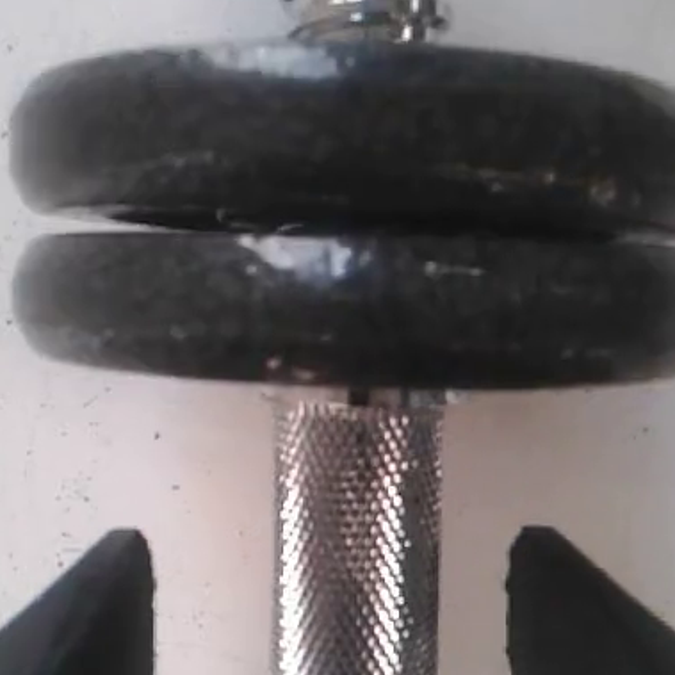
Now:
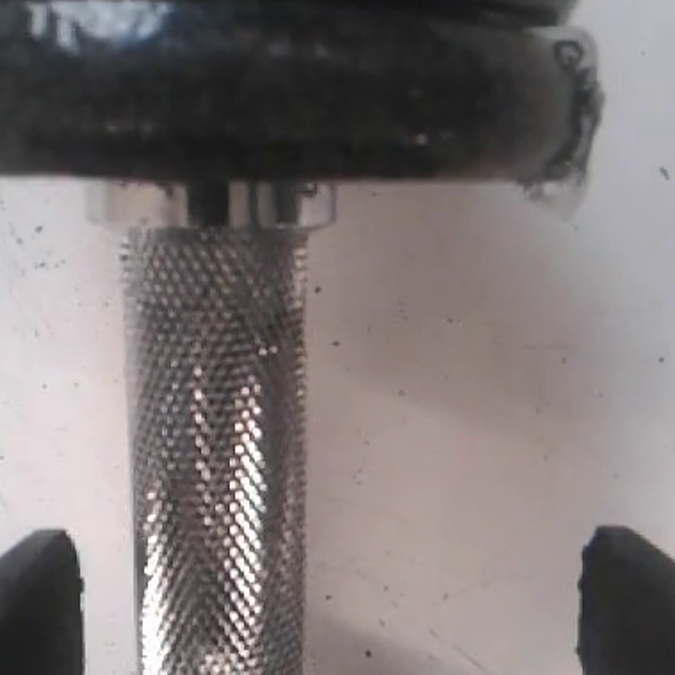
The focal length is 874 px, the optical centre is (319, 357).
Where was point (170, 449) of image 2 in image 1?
moved
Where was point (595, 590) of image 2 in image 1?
on the gripper
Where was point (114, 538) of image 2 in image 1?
out of view
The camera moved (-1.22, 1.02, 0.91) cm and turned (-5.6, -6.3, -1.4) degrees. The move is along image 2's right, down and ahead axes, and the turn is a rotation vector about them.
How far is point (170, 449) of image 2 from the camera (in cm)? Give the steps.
Same point in image 1: it moved, so can't triangulate
Depth: about 11.3 cm
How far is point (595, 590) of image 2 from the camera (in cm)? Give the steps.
Same point in image 1: it moves with the camera, so can't triangulate
Depth: about 11.3 cm
